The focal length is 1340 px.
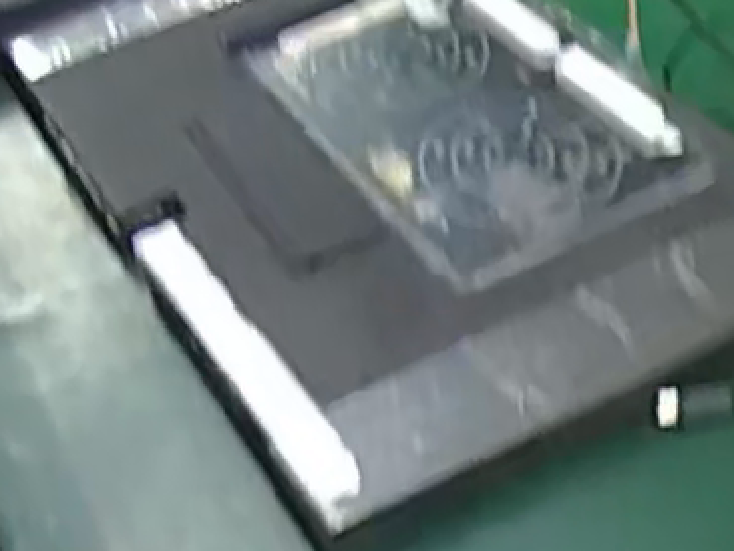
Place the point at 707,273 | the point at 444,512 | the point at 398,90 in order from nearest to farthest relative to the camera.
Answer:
1. the point at 444,512
2. the point at 707,273
3. the point at 398,90

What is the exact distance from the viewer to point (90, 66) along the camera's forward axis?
69.1 cm

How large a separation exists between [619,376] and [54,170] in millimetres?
293

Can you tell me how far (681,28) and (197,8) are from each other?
260mm

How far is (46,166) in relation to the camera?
0.659 metres

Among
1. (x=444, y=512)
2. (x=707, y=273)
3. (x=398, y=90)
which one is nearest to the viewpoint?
(x=444, y=512)

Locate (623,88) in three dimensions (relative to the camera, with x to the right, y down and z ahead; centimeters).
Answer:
(11.7, -8.6, 62.6)

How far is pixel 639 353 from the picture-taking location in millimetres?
540

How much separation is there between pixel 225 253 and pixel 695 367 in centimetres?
20.1

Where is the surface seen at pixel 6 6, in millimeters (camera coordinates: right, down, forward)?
(-204, -152, 739)

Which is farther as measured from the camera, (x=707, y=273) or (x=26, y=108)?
(x=26, y=108)

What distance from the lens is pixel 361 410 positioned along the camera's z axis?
51.4cm

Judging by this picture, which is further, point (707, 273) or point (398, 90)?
point (398, 90)

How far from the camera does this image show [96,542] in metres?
0.512

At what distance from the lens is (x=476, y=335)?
544 millimetres

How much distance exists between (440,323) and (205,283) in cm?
10.2

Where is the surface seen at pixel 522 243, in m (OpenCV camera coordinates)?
(0.065, -0.014, 0.575)

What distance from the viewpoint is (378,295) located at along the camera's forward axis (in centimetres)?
56.9

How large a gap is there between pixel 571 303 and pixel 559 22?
0.183 meters

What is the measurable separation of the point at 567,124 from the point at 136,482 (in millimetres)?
258

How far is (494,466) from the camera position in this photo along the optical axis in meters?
0.514

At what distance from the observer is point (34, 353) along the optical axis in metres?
0.587
